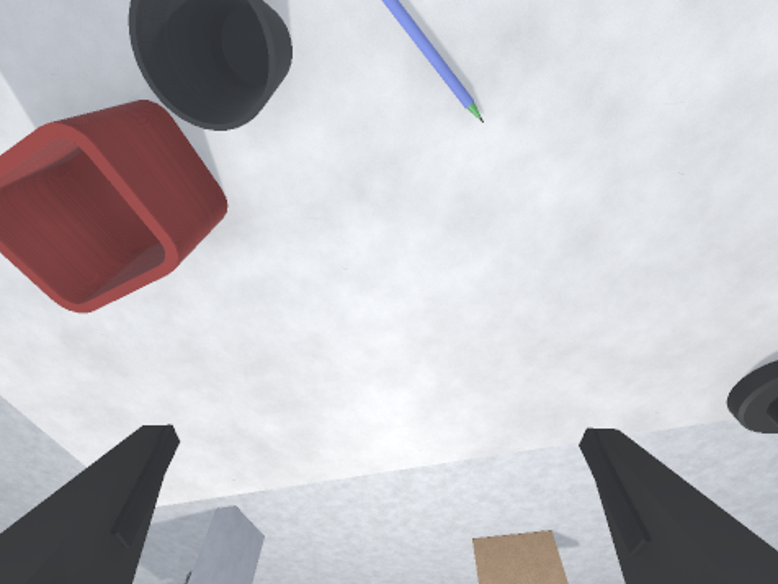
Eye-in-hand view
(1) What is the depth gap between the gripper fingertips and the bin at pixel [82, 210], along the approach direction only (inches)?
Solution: 8.9 in
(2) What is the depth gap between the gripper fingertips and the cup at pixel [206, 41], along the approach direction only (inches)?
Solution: 8.6 in
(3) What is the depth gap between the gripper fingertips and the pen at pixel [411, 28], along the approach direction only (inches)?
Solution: 9.1 in
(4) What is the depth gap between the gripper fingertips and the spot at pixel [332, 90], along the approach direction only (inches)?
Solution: 9.4 in
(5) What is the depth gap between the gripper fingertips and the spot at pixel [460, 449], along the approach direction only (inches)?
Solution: 8.9 in
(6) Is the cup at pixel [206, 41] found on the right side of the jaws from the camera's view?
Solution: No
